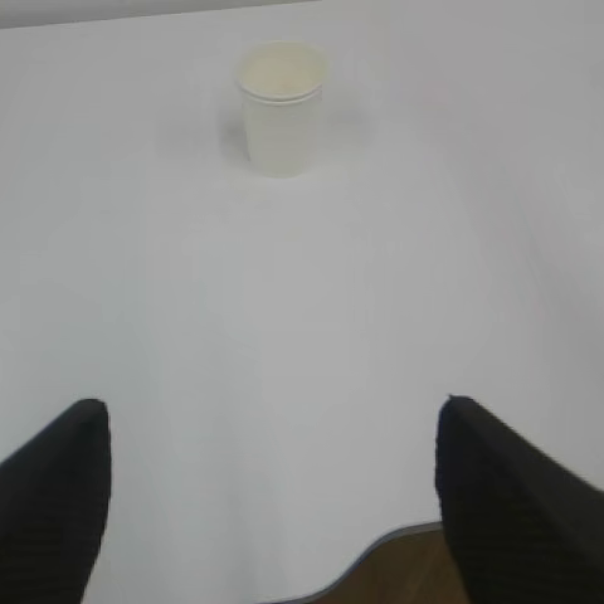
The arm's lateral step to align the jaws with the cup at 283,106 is 1 cm to the right.
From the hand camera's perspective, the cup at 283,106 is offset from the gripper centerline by 3 cm up.
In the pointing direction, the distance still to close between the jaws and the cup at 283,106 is 37 cm.
